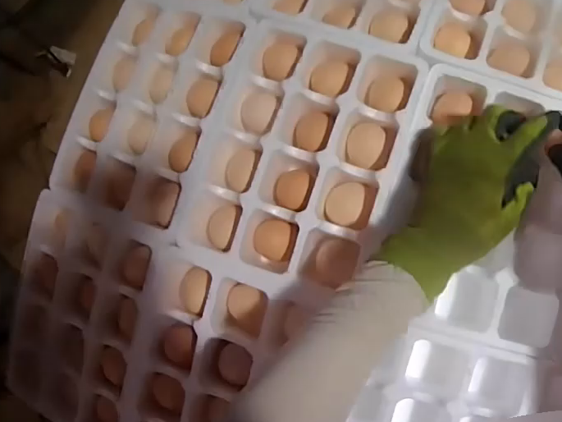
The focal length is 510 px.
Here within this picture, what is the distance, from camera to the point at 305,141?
19.75 inches

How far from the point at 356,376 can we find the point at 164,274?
0.773 feet

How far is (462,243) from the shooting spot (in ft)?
1.14

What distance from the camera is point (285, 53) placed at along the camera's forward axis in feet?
1.68

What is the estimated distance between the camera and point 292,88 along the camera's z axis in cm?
48.0

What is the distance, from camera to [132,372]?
18.94 inches

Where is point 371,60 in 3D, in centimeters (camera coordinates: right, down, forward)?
(8.3, -14.6, 46.8)

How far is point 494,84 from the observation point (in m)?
0.43

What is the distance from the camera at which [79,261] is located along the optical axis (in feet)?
1.71

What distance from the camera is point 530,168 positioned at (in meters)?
0.37

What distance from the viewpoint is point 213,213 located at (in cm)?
51.9

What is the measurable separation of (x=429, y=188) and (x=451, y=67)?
5.66 inches

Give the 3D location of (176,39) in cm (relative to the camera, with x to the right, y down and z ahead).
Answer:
(-12.9, -18.7, 54.5)

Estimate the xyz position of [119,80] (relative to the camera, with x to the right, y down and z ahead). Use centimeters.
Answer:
(-19.4, -14.0, 54.6)
